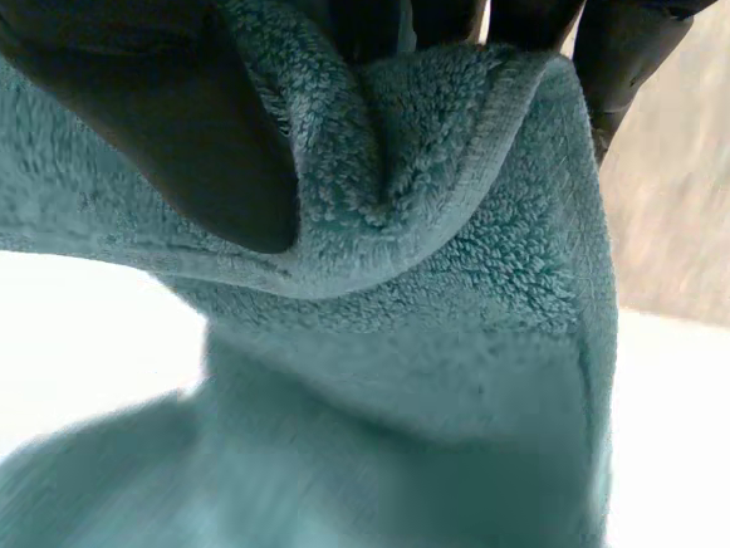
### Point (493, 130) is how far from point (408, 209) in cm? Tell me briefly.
Going straight from point (408, 209) to point (493, 130) covers 2.0 cm.

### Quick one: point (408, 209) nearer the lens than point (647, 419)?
Yes.

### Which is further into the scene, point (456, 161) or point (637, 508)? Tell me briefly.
Comparing how far point (456, 161) and point (637, 508) are from the camera, the farther is point (637, 508).

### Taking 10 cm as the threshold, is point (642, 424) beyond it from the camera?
Yes.

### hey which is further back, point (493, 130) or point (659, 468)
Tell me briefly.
Of point (493, 130) and point (659, 468), the more distant from the viewpoint is point (659, 468).

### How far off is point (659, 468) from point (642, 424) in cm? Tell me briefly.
Taking depth into account, point (642, 424) and point (659, 468) are 3.5 cm apart.

